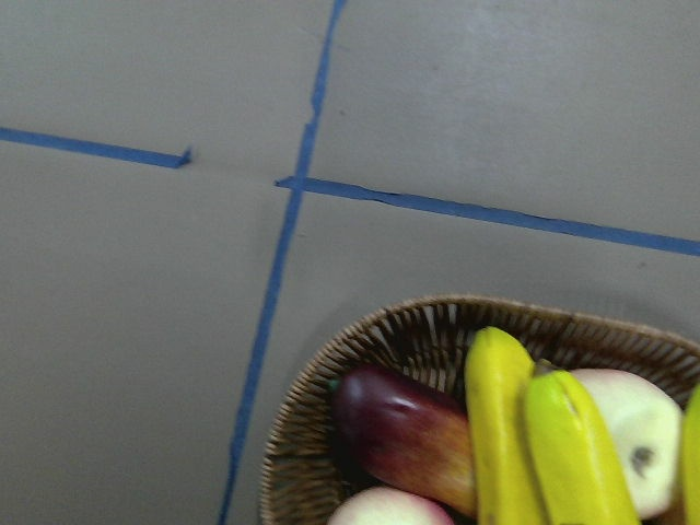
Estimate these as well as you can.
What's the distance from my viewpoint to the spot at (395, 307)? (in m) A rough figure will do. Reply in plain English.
Looking through the camera, the spot at (395, 307) is about 0.30 meters away.

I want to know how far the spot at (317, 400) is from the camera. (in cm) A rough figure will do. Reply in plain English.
The estimated depth of the spot at (317, 400) from the camera is 32 centimeters.

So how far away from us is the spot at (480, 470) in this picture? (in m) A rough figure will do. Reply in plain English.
The distance between the lens and the spot at (480, 470) is 0.26 meters.

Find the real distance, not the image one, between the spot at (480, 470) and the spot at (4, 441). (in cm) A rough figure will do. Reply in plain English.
The distance separating the spot at (480, 470) and the spot at (4, 441) is roughly 34 centimeters.

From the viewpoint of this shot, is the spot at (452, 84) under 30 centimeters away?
Nope.

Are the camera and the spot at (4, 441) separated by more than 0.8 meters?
Nope.

